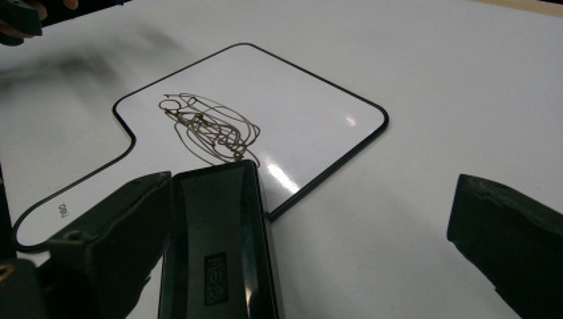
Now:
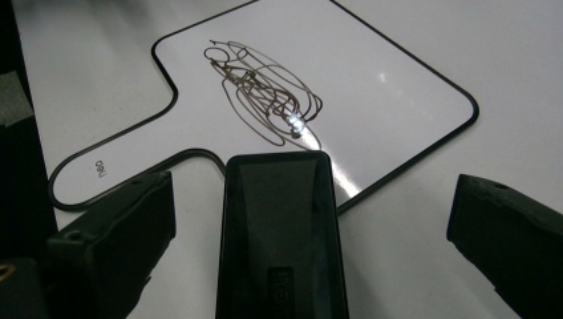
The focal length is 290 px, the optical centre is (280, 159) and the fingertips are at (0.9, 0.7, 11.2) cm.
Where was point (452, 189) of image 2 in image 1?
[373, 182]
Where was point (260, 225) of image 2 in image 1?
[198, 223]
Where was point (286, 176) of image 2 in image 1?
[219, 182]
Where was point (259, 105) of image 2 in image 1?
[206, 139]
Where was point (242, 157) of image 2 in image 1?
[183, 174]
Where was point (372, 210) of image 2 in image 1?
[306, 208]
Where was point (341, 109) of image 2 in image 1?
[276, 132]
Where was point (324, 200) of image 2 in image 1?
[251, 196]
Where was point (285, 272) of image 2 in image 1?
[219, 257]
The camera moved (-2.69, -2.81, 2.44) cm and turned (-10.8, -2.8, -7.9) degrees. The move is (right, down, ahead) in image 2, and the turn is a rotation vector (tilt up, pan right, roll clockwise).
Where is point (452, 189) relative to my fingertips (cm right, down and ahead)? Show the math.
In image 1: (373, 182)
Lens distortion: small
Without the rotation = (373, 182) rotated by (10.8, 2.8, 7.9) degrees = (388, 141)
Parallax in x = 388 - 452 = -64 px
Pixels from centre = 388 - 280 = 108 px
Depth = (focal length * move right - pixels from centre * move ahead) / parallax = (290 * (-2.69) - 108 * 2.44) / (-64) = (-780.1 - 263.52) / (-64) = -1043.62 / (-64) = 16.3 cm
Right of the camera = (x - centre x) * depth / focal length = (452 - 280) * 16.3 / 290 = 9.7 cm
Down from the camera = (y - centre y) * depth / focal length = (189 - 159) * 16.3 / 290 = 1.7 cm
Offset = (right, down, depth) - fingertips = (9.7, 1.7, 16.3) - (0.9, 0.7, 11.2) = (8.8, 1.0, 5.1) cm
If I closed now, would that point be between the fingertips? no
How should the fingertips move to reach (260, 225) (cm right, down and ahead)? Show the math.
In image 1: (198, 223)
Lens distortion: small
Without the rotation = (198, 223) rotated by (10.8, 2.8, 7.9) degrees = (211, 157)
Parallax in y = 157 - 225 = -68 px
Pixels from centre = 157 - 159 = -2 px
Depth = (focal length * move down - pixels from centre * move ahead) / parallax = (290 * (-2.81) - (-2) * 2.44) / (-68) = (-814.9 - (-4.88)) / (-68) = -810.02 / (-68) = 11.9 cm
Right of the camera = (x - centre x) * depth / focal length = (260 - 280) * 11.9 / 290 = -0.8 cm
Down from the camera = (y - centre y) * depth / focal length = (225 - 159) * 11.9 / 290 = 2.7 cm
Offset = (right, down, depth) - fingertips = (-0.8, 2.7, 11.9) - (0.9, 0.7, 11.2) = (-1.7, 2.0, 0.7) cm
If I closed now, would that point be between the fingertips? no
